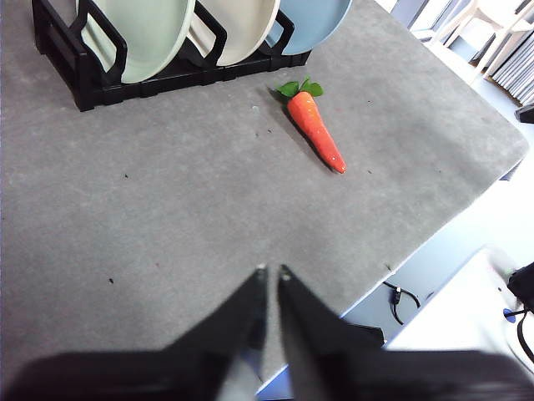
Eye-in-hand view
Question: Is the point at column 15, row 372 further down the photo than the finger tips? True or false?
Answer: true

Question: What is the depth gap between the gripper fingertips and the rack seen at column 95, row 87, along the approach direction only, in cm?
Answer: approximately 34.4 centimeters

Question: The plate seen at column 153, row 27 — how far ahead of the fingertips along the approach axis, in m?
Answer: approximately 0.382 meters

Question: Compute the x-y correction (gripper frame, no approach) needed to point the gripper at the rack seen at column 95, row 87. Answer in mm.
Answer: 206 millimeters to the left, then 41 millimeters up

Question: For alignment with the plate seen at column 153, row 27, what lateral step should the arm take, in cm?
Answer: 14.3 centimeters to the left

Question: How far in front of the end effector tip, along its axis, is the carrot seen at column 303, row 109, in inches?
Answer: approximately 17.6 inches

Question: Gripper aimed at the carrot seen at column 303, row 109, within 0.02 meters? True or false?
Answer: false

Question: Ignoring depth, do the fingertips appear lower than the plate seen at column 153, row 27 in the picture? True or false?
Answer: true

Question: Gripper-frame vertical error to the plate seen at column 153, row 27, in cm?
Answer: 10.7 centimeters up

